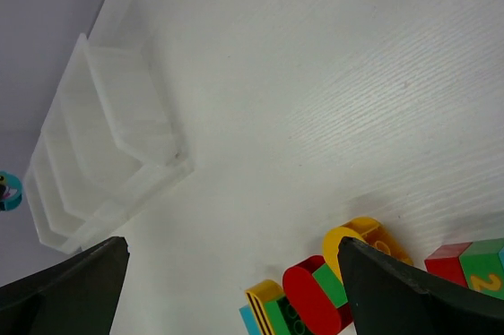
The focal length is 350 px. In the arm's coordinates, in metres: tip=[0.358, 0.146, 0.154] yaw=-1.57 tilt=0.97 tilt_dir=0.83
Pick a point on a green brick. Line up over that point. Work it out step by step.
Green brick: pixel (482, 266)
Spot straight below the gripper: (391, 185)
Error right in the image ~ 0.066 m
Error up in the image ~ -0.029 m
Image right, in the arm's axes = (cos(yaw), sin(yaw)) = (cos(-1.57), sin(-1.57)) = (0.001, -1.000)
Image up, in the arm's axes = (-sin(yaw), cos(yaw)) = (1.000, 0.001)
Move = error right * image right + error up * image up = 0.066 * (0.001, -1.000) + (-0.029) * (1.000, 0.001) = (-0.029, -0.066) m
New position = tip + move = (0.358, 0.146) + (-0.029, -0.066) = (0.329, 0.080) m
Length of the move = sqrt((-0.029)**2 + (-0.066)**2) = 0.072 m
Lined up to begin with (within 0.02 m)? 0.072 >= 0.02, so no
